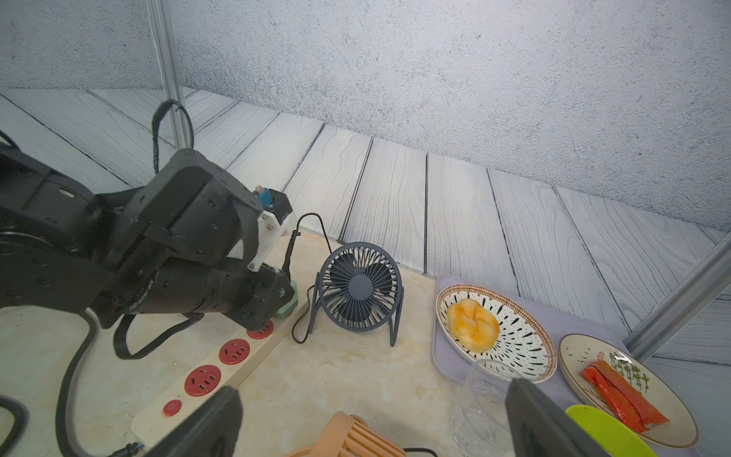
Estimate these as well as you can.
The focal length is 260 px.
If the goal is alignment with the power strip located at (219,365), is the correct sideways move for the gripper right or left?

left

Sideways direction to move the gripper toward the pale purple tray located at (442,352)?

right

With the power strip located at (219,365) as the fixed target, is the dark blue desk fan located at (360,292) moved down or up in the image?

down

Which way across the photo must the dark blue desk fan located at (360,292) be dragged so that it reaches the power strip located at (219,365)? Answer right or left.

left

